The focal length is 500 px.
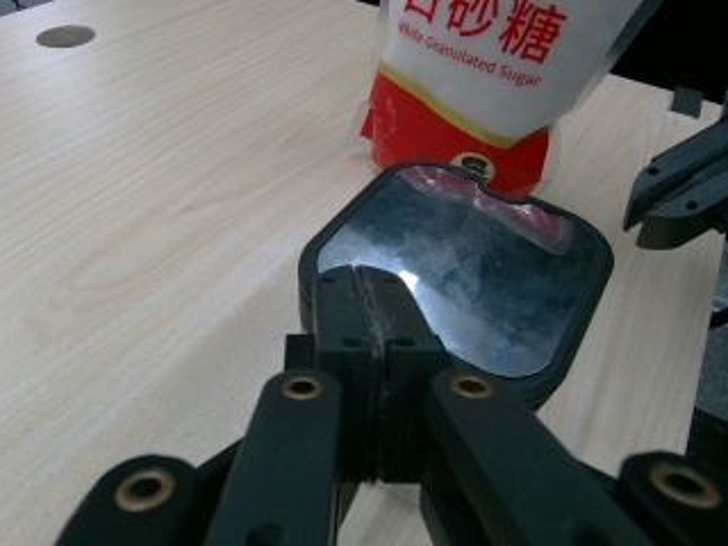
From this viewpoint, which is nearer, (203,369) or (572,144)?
(203,369)

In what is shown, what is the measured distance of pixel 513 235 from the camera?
5.85 inches

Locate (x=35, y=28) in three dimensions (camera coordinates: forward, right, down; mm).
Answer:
(410, -292, -218)

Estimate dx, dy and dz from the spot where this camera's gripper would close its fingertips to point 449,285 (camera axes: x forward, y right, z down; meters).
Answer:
(0.013, 0.023, -0.004)

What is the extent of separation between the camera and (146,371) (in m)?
0.201

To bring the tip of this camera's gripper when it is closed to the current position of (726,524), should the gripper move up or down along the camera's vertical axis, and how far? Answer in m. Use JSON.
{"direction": "down", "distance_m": 0.018}

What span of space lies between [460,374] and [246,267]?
186mm

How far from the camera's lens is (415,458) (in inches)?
3.24

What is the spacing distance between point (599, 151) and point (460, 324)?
0.303m

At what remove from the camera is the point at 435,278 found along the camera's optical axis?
12.7 centimetres

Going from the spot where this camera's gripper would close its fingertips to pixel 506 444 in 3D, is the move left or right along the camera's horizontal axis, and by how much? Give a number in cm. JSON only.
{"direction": "right", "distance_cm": 1.9}

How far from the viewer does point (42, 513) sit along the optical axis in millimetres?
160

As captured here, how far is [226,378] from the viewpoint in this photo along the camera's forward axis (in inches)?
8.06

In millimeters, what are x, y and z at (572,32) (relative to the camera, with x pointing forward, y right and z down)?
(211, 85, -99)

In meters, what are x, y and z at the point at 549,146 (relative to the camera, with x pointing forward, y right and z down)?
(0.264, 0.094, -0.065)

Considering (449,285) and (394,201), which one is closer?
(449,285)

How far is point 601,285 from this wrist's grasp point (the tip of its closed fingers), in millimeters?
72

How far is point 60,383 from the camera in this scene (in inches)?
7.58

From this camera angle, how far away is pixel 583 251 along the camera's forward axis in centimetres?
14.8

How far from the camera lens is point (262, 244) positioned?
26.0 centimetres

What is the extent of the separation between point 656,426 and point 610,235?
121 mm

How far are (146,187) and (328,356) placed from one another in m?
0.244

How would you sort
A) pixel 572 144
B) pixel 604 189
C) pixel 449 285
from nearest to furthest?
pixel 449 285, pixel 604 189, pixel 572 144

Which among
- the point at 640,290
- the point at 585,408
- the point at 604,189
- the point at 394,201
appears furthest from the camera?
the point at 604,189

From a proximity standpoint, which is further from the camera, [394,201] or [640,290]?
[640,290]

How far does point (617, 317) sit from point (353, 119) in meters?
0.213

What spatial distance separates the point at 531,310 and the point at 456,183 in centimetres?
5.0
